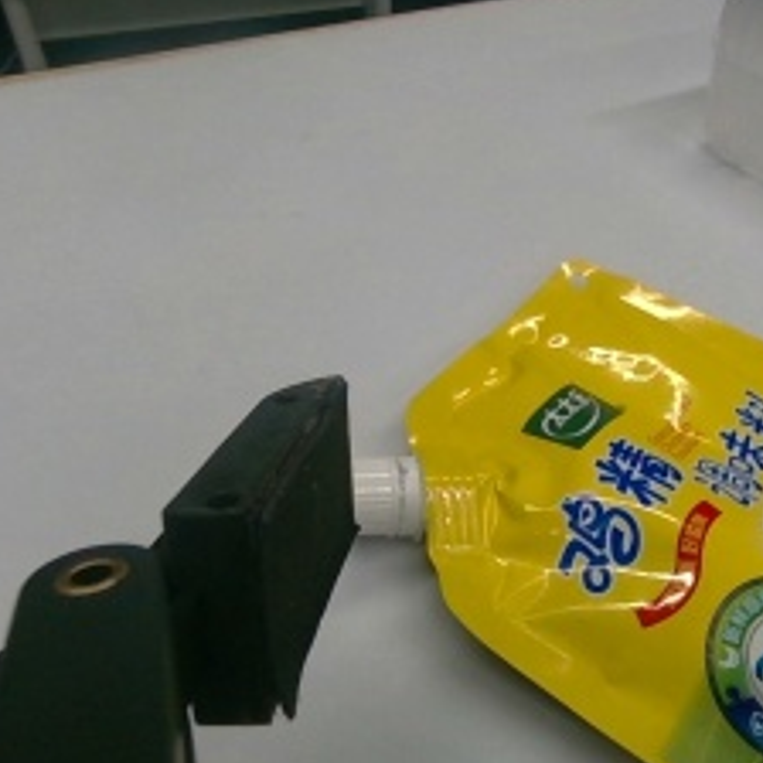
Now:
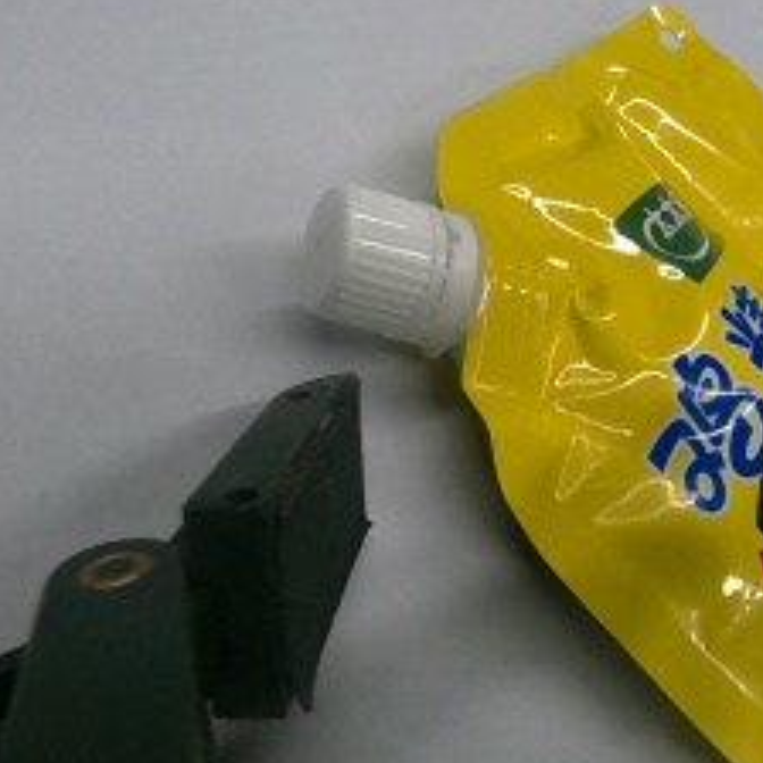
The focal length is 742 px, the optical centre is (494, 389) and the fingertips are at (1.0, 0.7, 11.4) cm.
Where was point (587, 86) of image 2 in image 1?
[515, 339]
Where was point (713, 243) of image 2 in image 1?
[603, 415]
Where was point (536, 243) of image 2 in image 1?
[470, 456]
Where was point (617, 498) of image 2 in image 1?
[537, 599]
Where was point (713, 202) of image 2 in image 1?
[616, 384]
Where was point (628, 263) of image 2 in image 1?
[532, 450]
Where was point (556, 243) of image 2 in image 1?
[485, 451]
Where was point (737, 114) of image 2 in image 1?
[636, 313]
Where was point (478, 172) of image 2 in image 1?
[437, 422]
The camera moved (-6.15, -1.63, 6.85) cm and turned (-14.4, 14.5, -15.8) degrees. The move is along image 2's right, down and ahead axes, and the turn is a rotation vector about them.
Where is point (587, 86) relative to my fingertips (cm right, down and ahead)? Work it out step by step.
In image 1: (515, 339)
Lens distortion: small
Without the rotation = (515, 339) rotated by (14.4, -14.5, 15.8) degrees = (363, 123)
Disparity in x = 363 - 587 = -224 px
Pixels from centre = 363 - 494 = -131 px
Depth = (focal length · move right - pixels from centre · move ahead) / disparity = (742 · (-6.15) - (-131) · 6.85) / (-224) = (-4563.3 - (-897.35)) / (-224) = -3665.95 / (-224) = 16.4 cm
Right of the camera = (x - centre x) · depth / focal length = (587 - 494) · 16.4 / 742 = 2.1 cm
Down from the camera = (y - centre y) · depth / focal length = (86 - 389) · 16.4 / 742 = -6.7 cm
Offset = (right, down, depth) - fingertips = (2.1, -6.7, 16.4) - (1.0, 0.7, 11.4) = (1.1, -7.4, 5.0) cm
Between the fingers? no
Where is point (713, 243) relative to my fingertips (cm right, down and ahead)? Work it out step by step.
In image 1: (603, 415)
Lens distortion: small
Without the rotation = (603, 415) rotated by (14.4, -14.5, 15.8) degrees = (431, 231)
Disparity in x = 431 - 713 = -282 px
Pixels from centre = 431 - 494 = -63 px
Depth = (focal length · move right - pixels from centre · move ahead) / disparity = (742 · (-6.15) - (-63) · 6.85) / (-282) = (-4563.3 - (-431.55)) / (-282) = -4131.75 / (-282) = 14.7 cm
Right of the camera = (x - centre x) · depth / focal length = (713 - 494) · 14.7 / 742 = 4.3 cm
Down from the camera = (y - centre y) · depth / focal length = (243 - 389) · 14.7 / 742 = -2.9 cm
Offset = (right, down, depth) - fingertips = (4.3, -2.9, 14.7) - (1.0, 0.7, 11.4) = (3.3, -3.6, 3.3) cm
Between the fingers? no
